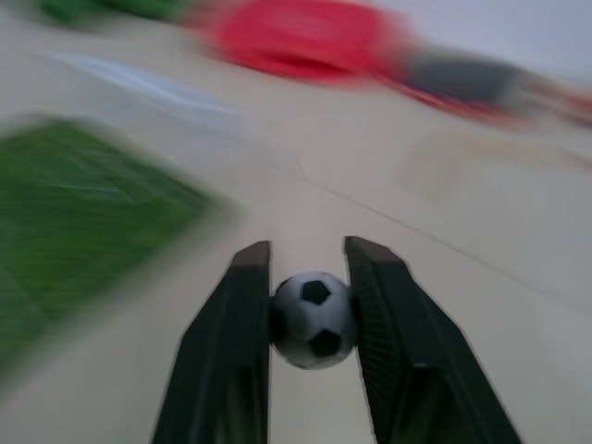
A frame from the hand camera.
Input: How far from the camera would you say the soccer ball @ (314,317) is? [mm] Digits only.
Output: 76
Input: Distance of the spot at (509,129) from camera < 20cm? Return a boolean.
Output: False
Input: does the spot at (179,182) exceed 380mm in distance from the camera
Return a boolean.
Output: False
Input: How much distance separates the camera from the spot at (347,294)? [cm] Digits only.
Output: 8.2
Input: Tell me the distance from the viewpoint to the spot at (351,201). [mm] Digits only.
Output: 229
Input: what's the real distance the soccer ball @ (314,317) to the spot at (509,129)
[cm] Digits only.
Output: 31.2
